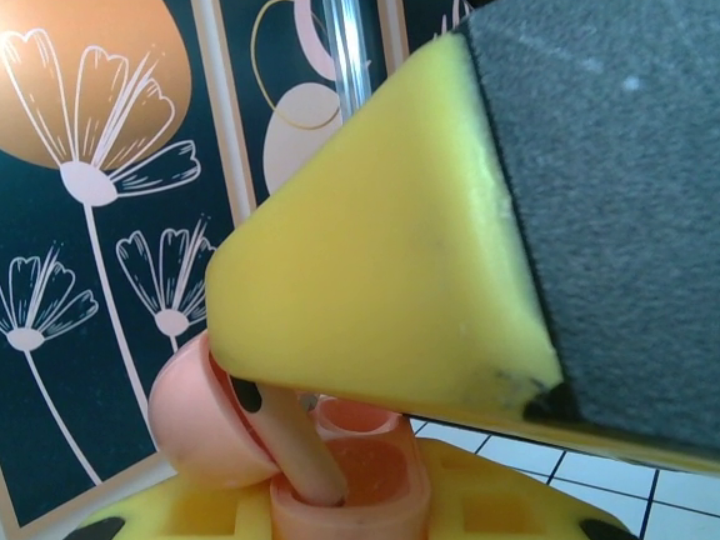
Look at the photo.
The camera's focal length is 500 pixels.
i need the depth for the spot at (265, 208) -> About 5.4 centimeters.
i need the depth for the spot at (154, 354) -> About 53.8 centimeters.
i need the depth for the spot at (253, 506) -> About 7.0 centimeters.
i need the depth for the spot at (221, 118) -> About 62.0 centimeters.
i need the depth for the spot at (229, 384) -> About 6.5 centimeters.
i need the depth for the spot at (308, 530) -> About 6.3 centimeters.
